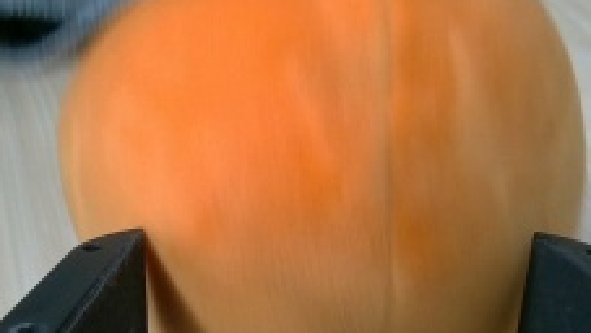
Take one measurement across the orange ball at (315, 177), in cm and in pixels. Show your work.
True size ≈ 8.6 cm
Opposite edges: (148, 292), (547, 18)
Size in pixels = √((547 − 148)² + (292 − 18)²) = 484 px
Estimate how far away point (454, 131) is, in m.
0.101
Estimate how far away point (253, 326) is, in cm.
9.6
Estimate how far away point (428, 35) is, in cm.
10.4
